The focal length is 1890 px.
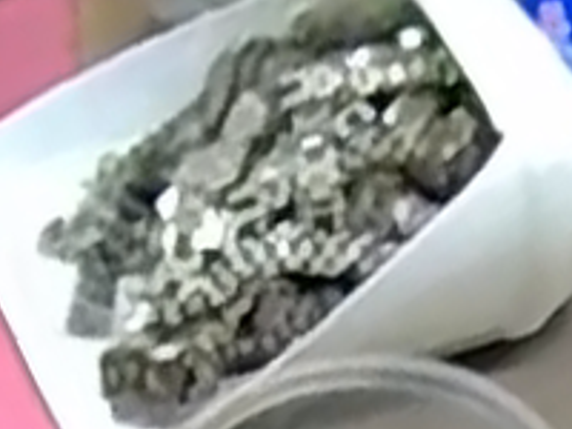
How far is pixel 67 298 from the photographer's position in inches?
23.08

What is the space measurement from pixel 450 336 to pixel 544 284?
32 mm

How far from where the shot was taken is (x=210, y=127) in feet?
1.947

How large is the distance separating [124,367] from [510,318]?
11.5 centimetres

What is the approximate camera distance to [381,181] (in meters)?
0.555

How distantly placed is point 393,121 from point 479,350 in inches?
2.92

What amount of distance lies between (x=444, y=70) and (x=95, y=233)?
4.73 inches

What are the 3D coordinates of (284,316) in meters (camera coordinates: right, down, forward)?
(0.000, 0.029, 0.544)

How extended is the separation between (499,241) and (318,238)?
53 millimetres

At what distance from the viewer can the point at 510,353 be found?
1.903ft

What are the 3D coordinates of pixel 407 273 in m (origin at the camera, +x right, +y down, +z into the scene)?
(0.034, 0.016, 0.522)

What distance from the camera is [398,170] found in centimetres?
55.8

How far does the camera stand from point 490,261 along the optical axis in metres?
0.533

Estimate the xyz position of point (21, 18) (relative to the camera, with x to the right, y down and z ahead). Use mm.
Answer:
(-98, -72, 710)

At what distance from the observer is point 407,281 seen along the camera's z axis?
52.4 cm

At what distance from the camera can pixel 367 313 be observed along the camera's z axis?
0.524m

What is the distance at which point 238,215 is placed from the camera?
557 mm
